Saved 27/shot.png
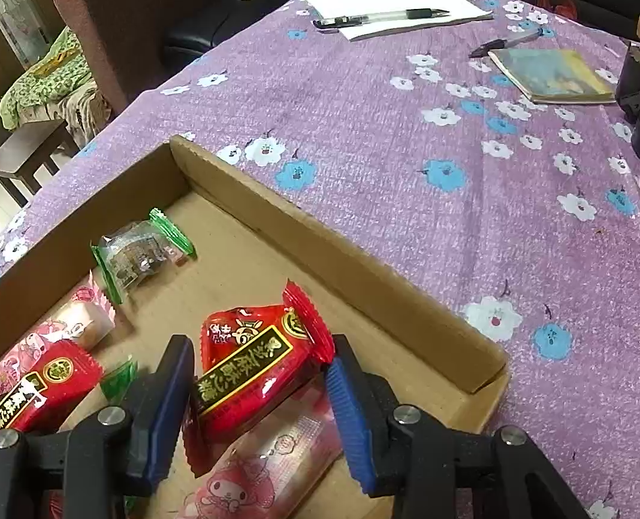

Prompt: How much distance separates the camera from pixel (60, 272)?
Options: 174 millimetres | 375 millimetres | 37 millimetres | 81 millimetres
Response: 174 millimetres

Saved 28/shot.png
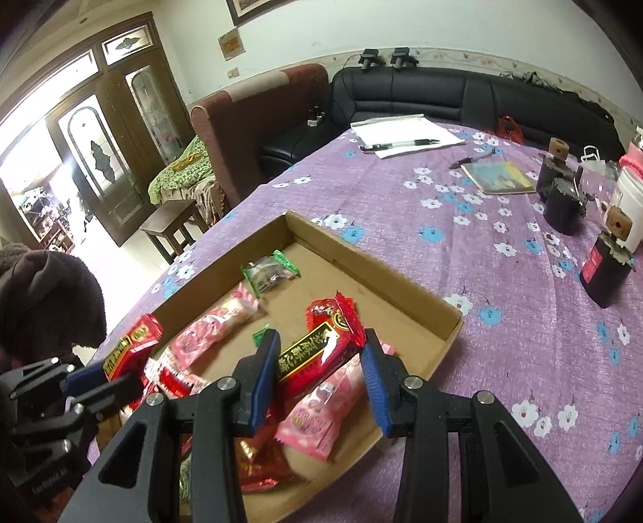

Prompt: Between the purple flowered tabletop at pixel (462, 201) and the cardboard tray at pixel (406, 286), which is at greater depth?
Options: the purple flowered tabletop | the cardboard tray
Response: the purple flowered tabletop

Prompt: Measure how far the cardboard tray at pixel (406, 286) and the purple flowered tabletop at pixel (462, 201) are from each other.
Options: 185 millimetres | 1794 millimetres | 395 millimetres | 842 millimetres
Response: 185 millimetres

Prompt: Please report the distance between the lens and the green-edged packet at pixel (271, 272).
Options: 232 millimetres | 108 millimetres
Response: 232 millimetres

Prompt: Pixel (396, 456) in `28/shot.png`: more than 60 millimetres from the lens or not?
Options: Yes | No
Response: Yes

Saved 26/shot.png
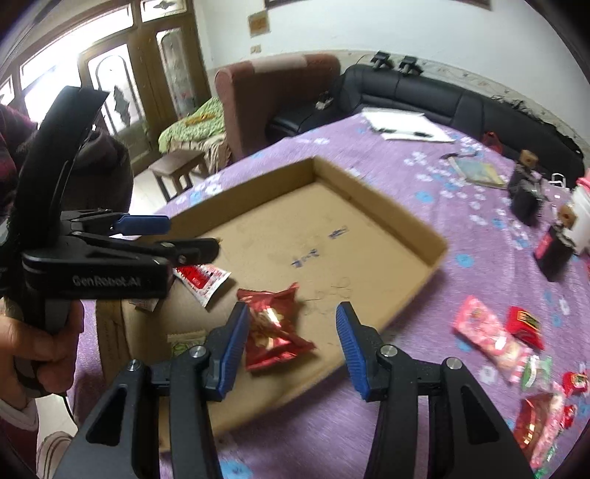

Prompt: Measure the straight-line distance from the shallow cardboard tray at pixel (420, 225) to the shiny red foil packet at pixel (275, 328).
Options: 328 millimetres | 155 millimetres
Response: 155 millimetres

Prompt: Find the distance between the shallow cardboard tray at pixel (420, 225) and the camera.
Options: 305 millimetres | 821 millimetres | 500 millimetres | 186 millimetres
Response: 186 millimetres

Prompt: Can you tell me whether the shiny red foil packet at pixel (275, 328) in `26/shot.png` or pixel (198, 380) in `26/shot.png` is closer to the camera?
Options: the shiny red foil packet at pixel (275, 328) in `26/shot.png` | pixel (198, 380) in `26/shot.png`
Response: pixel (198, 380) in `26/shot.png`

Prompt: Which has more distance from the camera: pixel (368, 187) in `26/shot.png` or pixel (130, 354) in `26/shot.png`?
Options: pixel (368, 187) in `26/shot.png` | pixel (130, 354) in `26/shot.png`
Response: pixel (368, 187) in `26/shot.png`

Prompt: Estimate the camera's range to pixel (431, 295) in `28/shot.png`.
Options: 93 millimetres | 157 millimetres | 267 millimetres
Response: 157 millimetres

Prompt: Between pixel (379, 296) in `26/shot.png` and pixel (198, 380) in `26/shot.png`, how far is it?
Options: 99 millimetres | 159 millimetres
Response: 159 millimetres

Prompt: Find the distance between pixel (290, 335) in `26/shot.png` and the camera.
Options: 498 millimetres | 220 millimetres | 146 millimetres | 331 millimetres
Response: 146 millimetres

